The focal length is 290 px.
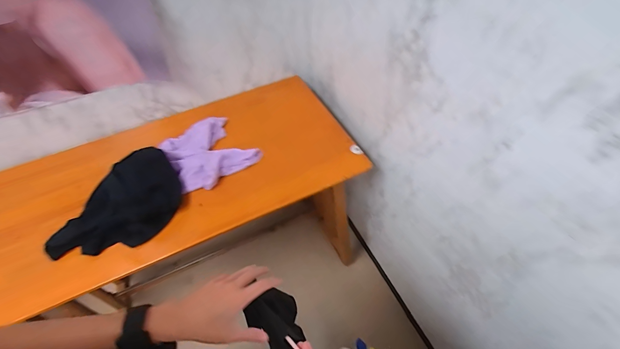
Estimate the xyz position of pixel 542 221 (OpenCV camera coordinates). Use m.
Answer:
(0.426, 0.087, 0.539)

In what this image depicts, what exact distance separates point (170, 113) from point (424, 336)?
1.339 meters

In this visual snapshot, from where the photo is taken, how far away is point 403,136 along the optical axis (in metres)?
0.836

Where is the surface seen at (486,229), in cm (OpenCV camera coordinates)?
(40.3, 12.5, 67.3)

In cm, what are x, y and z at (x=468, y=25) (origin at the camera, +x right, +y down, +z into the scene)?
(28.1, -26.3, 52.0)

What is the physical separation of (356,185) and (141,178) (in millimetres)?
877

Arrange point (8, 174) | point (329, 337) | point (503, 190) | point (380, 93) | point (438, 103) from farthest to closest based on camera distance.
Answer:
point (329, 337) → point (8, 174) → point (380, 93) → point (438, 103) → point (503, 190)

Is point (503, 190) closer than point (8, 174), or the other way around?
point (503, 190)

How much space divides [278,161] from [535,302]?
2.422ft

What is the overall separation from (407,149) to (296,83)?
0.571 metres

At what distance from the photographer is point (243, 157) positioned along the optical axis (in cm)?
94.1

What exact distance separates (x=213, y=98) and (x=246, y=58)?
0.694ft

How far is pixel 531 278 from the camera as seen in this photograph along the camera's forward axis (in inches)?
24.17

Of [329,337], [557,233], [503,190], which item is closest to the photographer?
[557,233]

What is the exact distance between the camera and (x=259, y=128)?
1.060 m

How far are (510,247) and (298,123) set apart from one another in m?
0.734

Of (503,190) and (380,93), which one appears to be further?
(380,93)

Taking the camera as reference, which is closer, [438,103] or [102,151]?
[438,103]

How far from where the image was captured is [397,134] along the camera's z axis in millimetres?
859

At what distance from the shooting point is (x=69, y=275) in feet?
2.532

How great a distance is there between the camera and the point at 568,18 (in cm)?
39.1

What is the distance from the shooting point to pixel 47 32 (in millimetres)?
795

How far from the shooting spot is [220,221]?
32.44 inches
